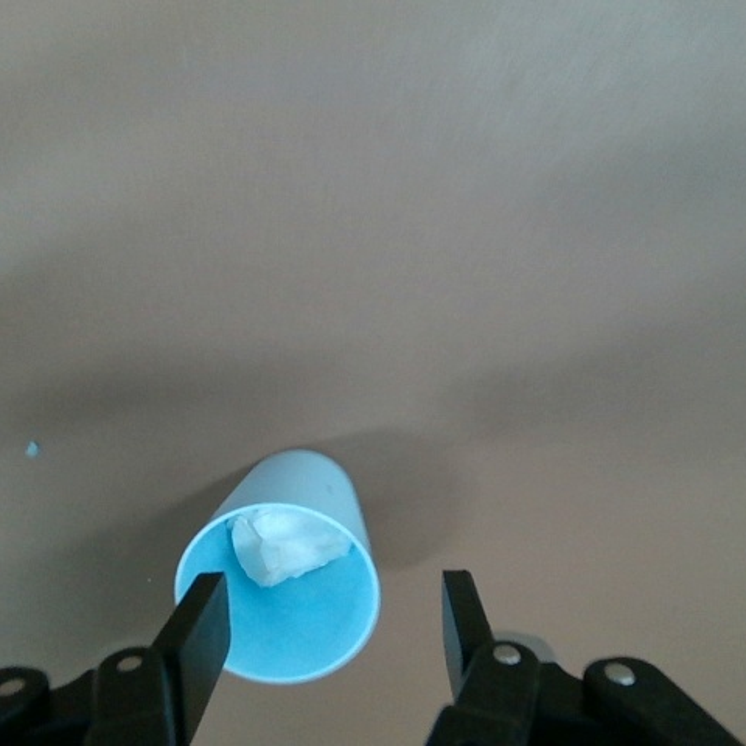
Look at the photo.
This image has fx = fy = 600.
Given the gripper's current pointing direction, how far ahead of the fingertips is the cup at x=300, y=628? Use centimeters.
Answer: 6.1 centimeters.
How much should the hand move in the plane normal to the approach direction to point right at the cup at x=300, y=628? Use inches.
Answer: 0.7 inches left / 1.8 inches down.
